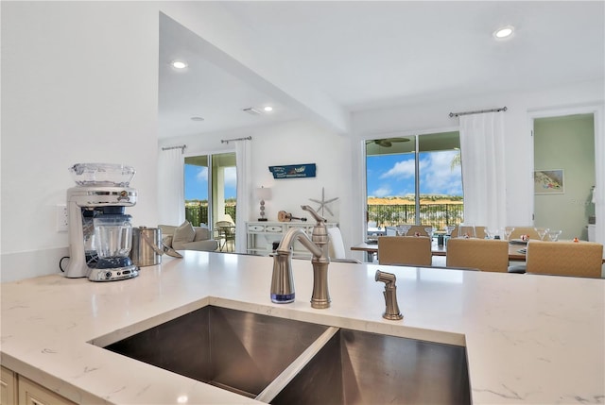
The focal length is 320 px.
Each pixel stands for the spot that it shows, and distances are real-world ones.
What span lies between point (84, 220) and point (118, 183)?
0.23 metres

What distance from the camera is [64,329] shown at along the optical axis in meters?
0.73

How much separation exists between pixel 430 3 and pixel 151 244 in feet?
8.27

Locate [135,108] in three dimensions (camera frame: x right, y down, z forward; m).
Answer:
(-0.83, -0.47, 1.59)

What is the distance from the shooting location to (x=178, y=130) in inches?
247

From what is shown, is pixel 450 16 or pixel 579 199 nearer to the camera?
pixel 450 16

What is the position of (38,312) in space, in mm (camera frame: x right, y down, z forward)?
(-702, 291, 847)

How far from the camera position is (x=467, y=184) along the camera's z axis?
4.43 m

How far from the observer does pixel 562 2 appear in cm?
238

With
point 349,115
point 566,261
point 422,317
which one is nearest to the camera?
point 422,317

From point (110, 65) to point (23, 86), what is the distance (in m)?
0.38

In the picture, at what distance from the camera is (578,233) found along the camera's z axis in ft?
18.7

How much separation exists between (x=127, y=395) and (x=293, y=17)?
2.68m

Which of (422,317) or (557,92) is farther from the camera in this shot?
(557,92)

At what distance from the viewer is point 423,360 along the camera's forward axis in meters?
0.74

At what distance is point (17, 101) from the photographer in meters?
1.18

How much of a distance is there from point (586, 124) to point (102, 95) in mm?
7408

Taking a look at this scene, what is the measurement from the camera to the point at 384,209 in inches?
207

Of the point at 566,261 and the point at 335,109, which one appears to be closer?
the point at 566,261

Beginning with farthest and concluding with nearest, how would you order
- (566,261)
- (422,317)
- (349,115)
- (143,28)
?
(349,115)
(566,261)
(143,28)
(422,317)

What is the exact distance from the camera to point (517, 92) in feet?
13.7

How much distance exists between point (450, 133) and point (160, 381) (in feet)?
16.7

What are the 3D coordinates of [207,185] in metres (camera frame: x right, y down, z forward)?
(-2.01, -0.36, 6.73)
